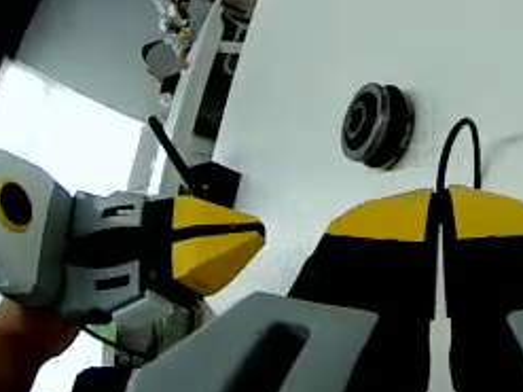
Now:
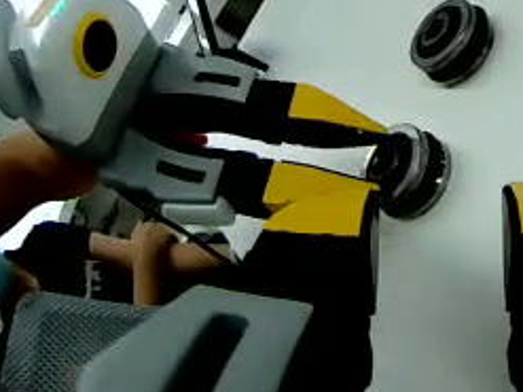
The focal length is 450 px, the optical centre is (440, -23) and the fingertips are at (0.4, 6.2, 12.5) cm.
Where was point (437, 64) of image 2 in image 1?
[367, 152]
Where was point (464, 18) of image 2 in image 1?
[379, 101]
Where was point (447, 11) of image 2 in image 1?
[363, 99]
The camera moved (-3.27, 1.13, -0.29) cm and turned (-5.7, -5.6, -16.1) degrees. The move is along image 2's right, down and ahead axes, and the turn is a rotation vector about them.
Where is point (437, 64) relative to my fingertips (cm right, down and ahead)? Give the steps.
In image 1: (367, 152)
Lens distortion: too large to triangulate
Estimated depth ≈ 21.2 cm
Right of the camera = (x − centre x) × depth / focal length = (437 − 440) × 21.2 / 450 = -0.1 cm
Down from the camera = (y − centre y) × depth / focal length = (64 − (-23)) × 21.2 / 450 = 4.1 cm
From the fingertips = (right, down, depth) − fingertips = (-0.1, 4.1, 21.2) − (0.4, 6.2, 12.5) = (-0.5, -2.1, 8.7) cm
Between the fingers? no
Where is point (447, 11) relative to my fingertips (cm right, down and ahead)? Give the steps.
In image 1: (363, 99)
Lens distortion: small
With the camera's turn undone = (363, 99) rotated by (5.7, 5.6, 16.1) degrees = (385, 32)
Shift in x = 385 − 447 = -62 px
Pixels from centre = 385 − 440 = -55 px
Depth = (focal length × move right − pixels from centre × move ahead) / shift = (450 × (-3.27) − (-55) × (-0.29)) / (-62) = (-1471.5 − 15.95) / (-62) = -1487.45 / (-62) = 24.0 cm
Right of the camera = (x − centre x) × depth / focal length = (447 − 440) × 24.0 / 450 = 0.4 cm
Down from the camera = (y − centre y) × depth / focal length = (11 − (-23)) × 24.0 / 450 = 1.8 cm
From the fingertips = (right, down, depth) − fingertips = (0.4, 1.8, 24.0) − (0.4, 6.2, 12.5) = (0.0, -4.4, 11.5) cm
Between the fingers? no
